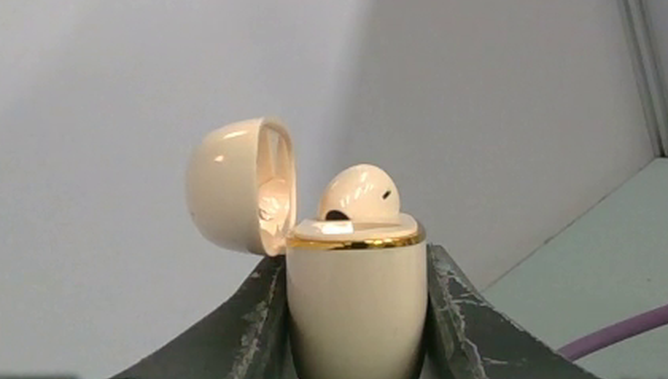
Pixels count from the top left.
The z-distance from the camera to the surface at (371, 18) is 30.9 inches.
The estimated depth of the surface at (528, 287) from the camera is 33.0 inches.
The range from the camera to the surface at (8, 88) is 24.0 inches.
